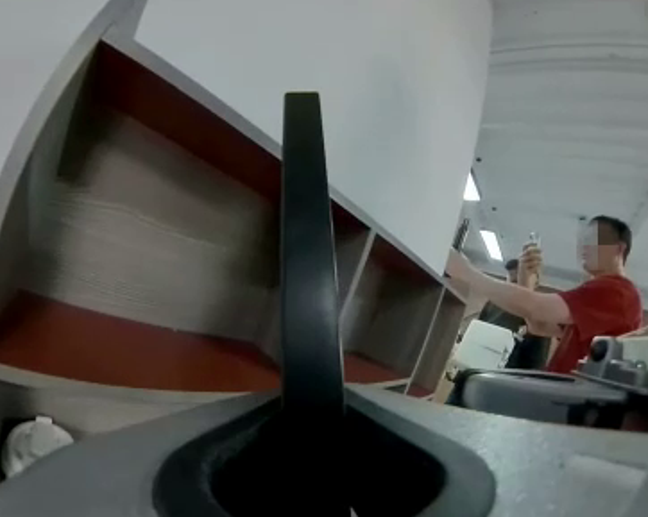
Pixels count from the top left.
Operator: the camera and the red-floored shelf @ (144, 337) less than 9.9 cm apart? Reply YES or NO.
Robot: NO.
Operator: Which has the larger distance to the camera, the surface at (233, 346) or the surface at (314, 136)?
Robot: It's the surface at (233, 346).
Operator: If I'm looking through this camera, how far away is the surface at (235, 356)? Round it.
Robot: 30 cm from the camera.
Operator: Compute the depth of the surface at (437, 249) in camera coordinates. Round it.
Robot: It's roughly 81 cm from the lens.
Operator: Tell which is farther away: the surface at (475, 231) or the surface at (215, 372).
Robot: The surface at (475, 231) is deeper.
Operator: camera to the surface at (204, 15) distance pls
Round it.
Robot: Somewhere near 24 cm.
